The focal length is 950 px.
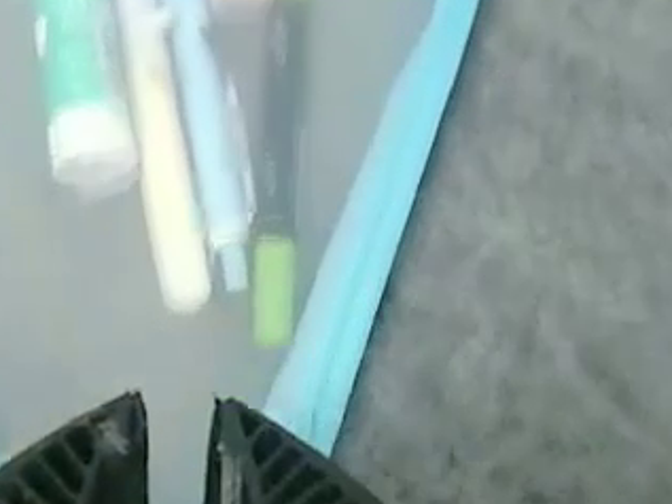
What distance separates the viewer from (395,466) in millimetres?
225

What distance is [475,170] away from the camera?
266 mm

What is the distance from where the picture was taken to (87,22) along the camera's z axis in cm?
24.2

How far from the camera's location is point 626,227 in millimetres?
272

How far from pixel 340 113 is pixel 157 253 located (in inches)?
2.61

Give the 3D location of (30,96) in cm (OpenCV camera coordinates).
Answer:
(-7.6, -3.9, 23.4)

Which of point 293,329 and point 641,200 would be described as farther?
point 641,200

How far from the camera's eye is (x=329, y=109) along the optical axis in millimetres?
259

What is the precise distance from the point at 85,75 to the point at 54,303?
6.0 centimetres

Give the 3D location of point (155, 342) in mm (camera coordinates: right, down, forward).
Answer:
(-42, 21, 218)

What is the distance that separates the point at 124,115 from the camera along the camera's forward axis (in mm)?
238

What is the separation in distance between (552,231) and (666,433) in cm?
5.9

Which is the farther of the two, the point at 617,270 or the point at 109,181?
the point at 617,270

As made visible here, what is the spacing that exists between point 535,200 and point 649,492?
8.0 centimetres

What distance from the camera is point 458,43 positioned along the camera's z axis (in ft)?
0.894

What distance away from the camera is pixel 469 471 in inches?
9.06

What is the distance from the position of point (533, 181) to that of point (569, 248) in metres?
0.021

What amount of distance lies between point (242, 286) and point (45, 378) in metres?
0.052

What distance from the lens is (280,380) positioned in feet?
0.734

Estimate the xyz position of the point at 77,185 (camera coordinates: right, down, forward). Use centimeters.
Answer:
(-6.3, -1.6, 22.8)
